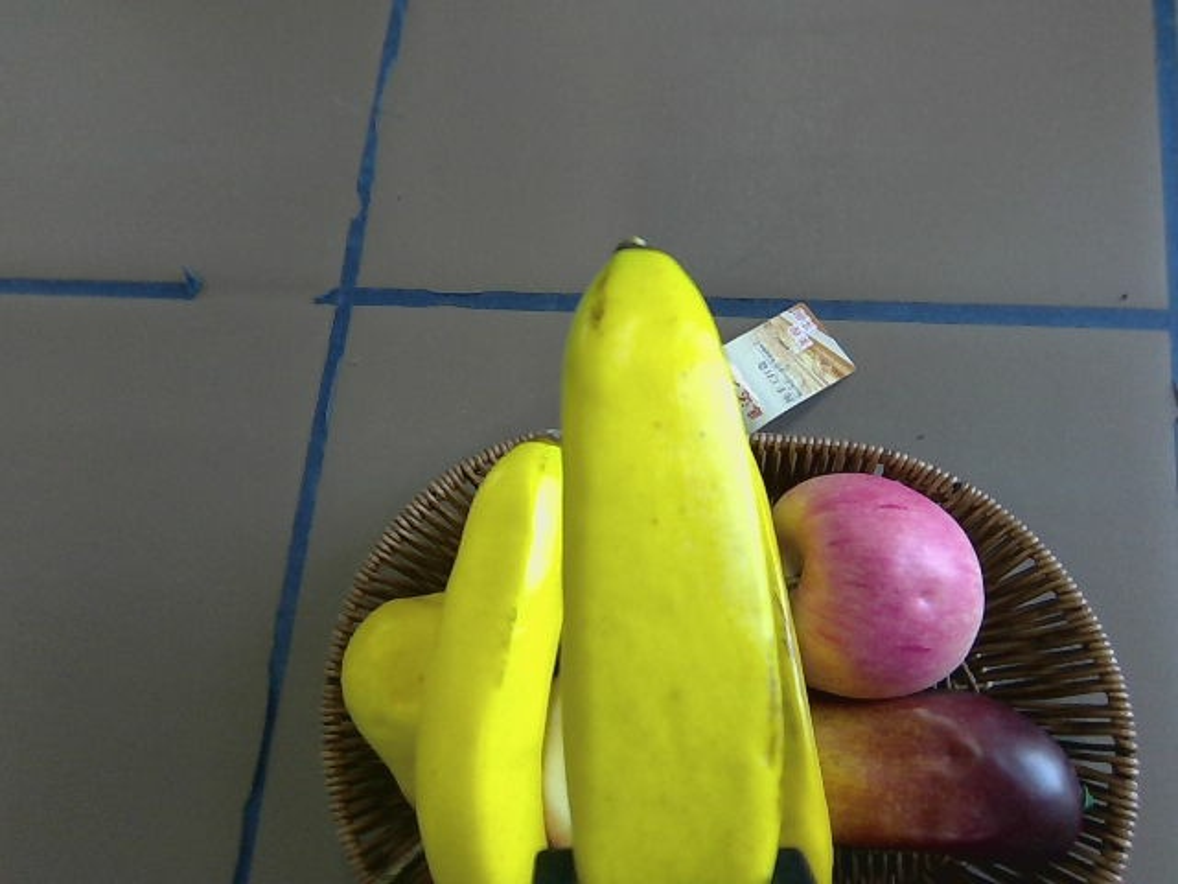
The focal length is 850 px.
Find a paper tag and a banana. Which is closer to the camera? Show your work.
Paper tag: at (786, 360), depth: about 39.7 cm
Banana: at (669, 652), depth: about 11.0 cm
Compare the depths: 11.0 < 39.7
Closer to the camera: banana
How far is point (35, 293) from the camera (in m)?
0.490
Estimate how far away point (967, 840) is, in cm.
28.8
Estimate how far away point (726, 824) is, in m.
0.109
